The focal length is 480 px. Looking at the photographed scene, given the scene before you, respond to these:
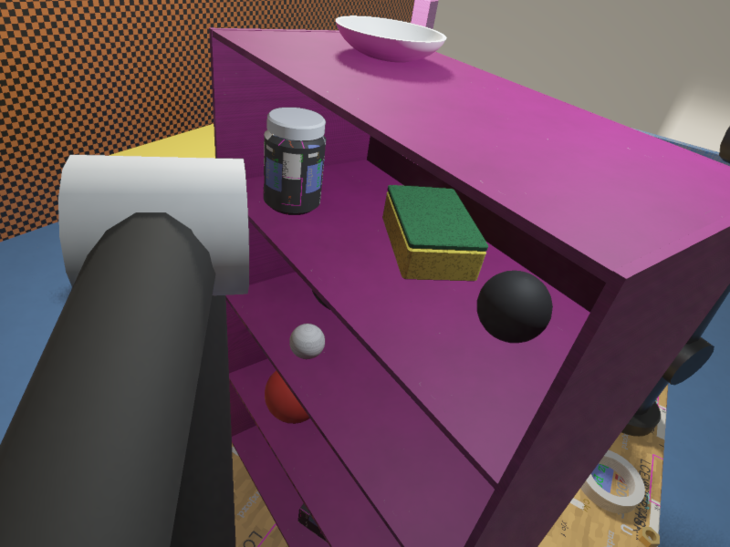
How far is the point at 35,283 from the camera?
2.05 metres

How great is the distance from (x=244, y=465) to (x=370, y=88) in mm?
641

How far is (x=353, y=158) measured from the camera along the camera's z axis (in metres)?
0.63

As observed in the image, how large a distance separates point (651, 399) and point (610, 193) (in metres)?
0.81

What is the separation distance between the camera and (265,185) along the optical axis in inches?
19.39

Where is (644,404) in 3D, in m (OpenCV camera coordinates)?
(0.529, 0.248, 0.915)

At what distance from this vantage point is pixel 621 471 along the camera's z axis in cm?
85.4

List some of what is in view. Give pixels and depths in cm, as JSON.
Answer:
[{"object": "ball", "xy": [515, 306], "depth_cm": 35.1}, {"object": "nut", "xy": [650, 533], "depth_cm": 77.0}, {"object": "bowl", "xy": [387, 45], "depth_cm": 40.8}, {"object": "jar", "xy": [294, 160], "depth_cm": 46.0}]

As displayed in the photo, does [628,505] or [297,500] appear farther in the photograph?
[628,505]

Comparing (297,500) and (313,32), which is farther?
(297,500)

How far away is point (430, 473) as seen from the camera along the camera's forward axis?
1.498 ft

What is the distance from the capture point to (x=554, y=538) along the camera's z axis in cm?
74.9

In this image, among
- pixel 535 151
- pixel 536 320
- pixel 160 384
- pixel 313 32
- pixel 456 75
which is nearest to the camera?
pixel 160 384

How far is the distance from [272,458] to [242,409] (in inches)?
3.66

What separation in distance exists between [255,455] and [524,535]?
0.48 m

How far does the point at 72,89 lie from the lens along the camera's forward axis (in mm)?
2222

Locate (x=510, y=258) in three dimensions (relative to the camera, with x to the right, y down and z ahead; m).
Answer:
(0.148, -0.015, 0.492)

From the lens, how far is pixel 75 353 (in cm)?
21.9
